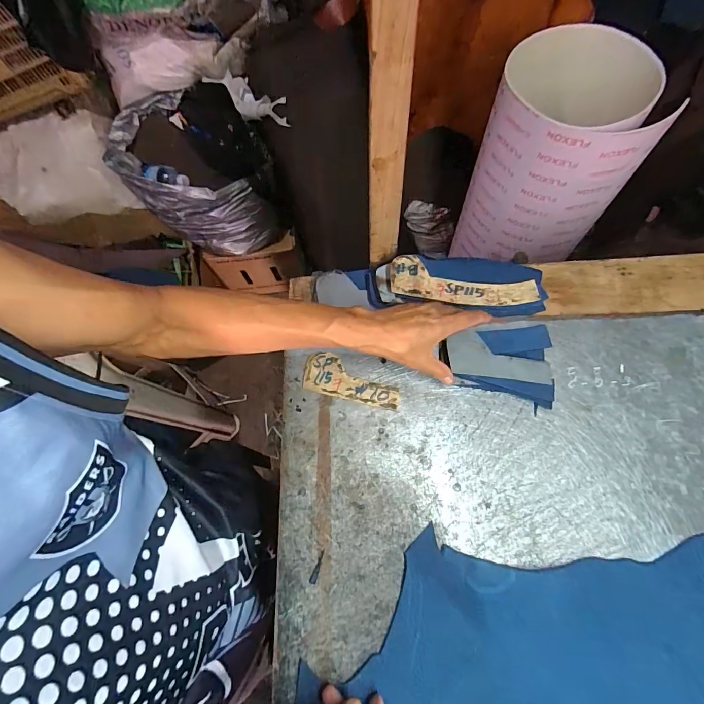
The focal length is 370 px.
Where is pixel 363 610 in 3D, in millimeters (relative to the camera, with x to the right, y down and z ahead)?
(13, 282, 405)

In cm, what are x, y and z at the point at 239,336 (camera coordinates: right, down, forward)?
(-11.6, -1.6, 38.4)

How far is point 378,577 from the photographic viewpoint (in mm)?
416

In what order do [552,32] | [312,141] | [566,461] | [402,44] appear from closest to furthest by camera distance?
[402,44] < [566,461] < [552,32] < [312,141]

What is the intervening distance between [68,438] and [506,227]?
86.1 cm

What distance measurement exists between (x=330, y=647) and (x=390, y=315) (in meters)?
0.36

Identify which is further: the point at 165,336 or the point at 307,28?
the point at 307,28

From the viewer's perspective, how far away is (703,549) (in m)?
0.42

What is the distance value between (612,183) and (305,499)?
30.23 inches

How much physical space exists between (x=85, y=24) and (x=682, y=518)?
5.503 feet

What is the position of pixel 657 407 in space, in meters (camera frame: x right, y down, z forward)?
(0.393, 0.071, 0.478)

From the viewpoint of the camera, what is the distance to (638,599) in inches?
15.97

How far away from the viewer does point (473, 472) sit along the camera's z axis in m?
0.46

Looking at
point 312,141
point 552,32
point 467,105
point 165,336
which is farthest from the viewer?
point 312,141

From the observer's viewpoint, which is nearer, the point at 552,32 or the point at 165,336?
the point at 165,336

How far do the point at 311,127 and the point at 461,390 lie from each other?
3.283 ft

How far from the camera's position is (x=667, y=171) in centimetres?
137.0

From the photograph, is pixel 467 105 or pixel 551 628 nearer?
pixel 551 628

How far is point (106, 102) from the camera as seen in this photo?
1.22 meters

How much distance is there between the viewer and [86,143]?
4.127 feet

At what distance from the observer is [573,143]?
613 millimetres

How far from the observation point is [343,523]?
17.22 inches

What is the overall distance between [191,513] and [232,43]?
131.1cm
